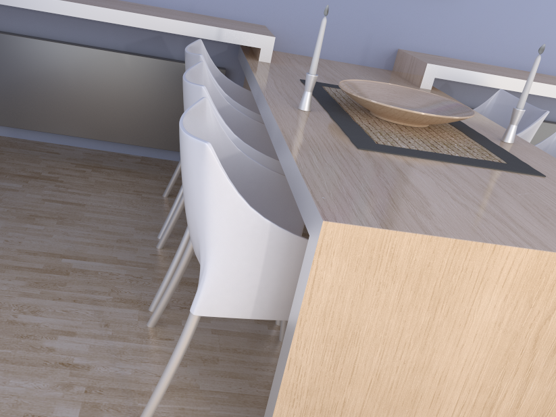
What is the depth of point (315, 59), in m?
1.990
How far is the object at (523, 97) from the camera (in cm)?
210.4
